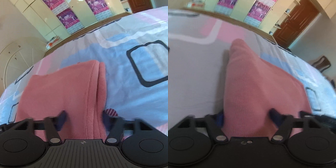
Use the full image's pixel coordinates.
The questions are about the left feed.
Input: I need to know: is point (x=162, y=92) nearer the camera than point (x=93, y=46) is?
Output: yes
Input: Is the gap between the camera and the white headboard near (x=15, y=60) smaller than 3000 millimeters?
Output: yes
Input: Can you estimate how far the white headboard near (x=15, y=60) is from the sheet near (x=142, y=98)? Roughly is fine.
Output: 1668 millimeters
Input: distance camera the sheet near (x=142, y=98)
Roughly is fine.
Output: 128 millimeters
Input: Could you estimate how far point (x=95, y=11) is from the camera? Roughly is fine.
Output: 1730 millimeters
Input: How far away from the viewer does point (x=38, y=36) sit? Roughly is fine.
Output: 1972 millimeters
Input: When you look at this picture and think about how far things are from the camera, which would you say is nearer, point (x=119, y=39) or point (x=41, y=33)?
Output: point (x=119, y=39)
